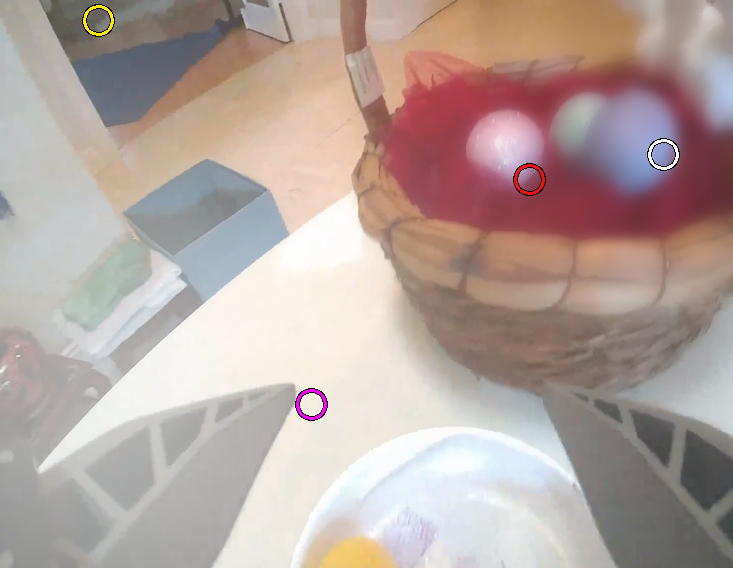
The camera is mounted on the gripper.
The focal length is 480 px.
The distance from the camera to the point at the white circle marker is 186 mm.
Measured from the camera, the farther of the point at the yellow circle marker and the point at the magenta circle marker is the point at the yellow circle marker.
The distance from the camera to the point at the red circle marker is 232 mm.
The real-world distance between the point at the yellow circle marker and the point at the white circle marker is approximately 5657 mm.
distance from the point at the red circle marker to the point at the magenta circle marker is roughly 196 mm
